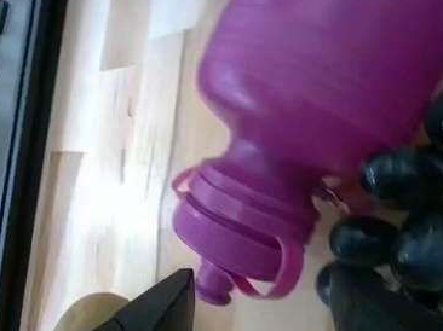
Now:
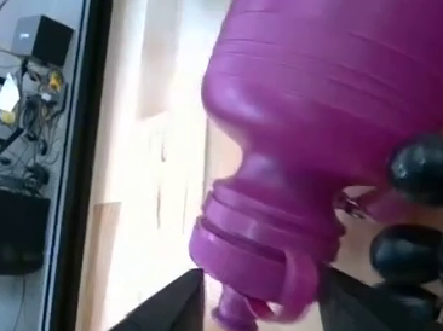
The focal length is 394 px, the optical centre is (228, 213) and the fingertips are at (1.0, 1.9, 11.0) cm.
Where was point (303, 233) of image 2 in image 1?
[283, 218]
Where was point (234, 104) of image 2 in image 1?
[230, 91]
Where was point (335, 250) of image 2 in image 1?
[309, 234]
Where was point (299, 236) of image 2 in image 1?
[280, 220]
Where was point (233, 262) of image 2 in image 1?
[217, 240]
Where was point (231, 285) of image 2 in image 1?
[213, 261]
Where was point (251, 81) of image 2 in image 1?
[249, 70]
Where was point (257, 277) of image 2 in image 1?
[240, 255]
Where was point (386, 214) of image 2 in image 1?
[356, 205]
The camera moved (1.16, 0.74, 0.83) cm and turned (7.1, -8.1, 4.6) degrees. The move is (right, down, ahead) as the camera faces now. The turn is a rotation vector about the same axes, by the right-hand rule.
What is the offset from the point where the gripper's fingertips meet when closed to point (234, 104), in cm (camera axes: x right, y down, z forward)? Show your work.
Same point in image 1: (230, 91)
Lens distortion: small
Without the rotation = (230, 91) rotated by (-7.1, 8.1, -4.6) degrees = (278, 140)
Disparity in x = 278 - 234 = 44 px
Pixels from centre = 278 - 228 = 50 px
Depth = (focal length * move right - pixels from centre * move ahead) / disparity = (394 * 1.16 - 50 * 0.83) / 44 = (457.04 - 41.5) / 44 = 415.54 / 44 = 9.4 cm
Right of the camera = (x - centre x) * depth / focal length = (234 - 228) * 9.4 / 394 = 0.1 cm
Down from the camera = (y - centre y) * depth / focal length = (104 - 213) * 9.4 / 394 = -2.6 cm
From the fingertips = (right, down, depth) - fingertips = (0.1, -2.6, 9.4) - (1.0, 1.9, 11.0) = (-0.9, -4.5, -1.6) cm
If I closed now, would that point be between the fingertips? no
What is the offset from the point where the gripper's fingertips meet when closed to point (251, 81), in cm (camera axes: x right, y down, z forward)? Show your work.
Same point in image 1: (249, 70)
Lens distortion: small
Without the rotation = (249, 70) rotated by (-7.1, 8.1, -4.6) degrees = (294, 118)
Disparity in x = 294 - 251 = 43 px
Pixels from centre = 294 - 228 = 66 px
Depth = (focal length * move right - pixels from centre * move ahead) / disparity = (394 * 1.16 - 66 * 0.83) / 43 = (457.04 - 54.78) / 43 = 402.26 / 43 = 9.4 cm
Right of the camera = (x - centre x) * depth / focal length = (251 - 228) * 9.4 / 394 = 0.5 cm
Down from the camera = (y - centre y) * depth / focal length = (81 - 213) * 9.4 / 394 = -3.1 cm
From the fingertips = (right, down, depth) - fingertips = (0.5, -3.1, 9.4) - (1.0, 1.9, 11.0) = (-0.5, -5.0, -1.6) cm
If I closed now, would that point be between the fingertips? no
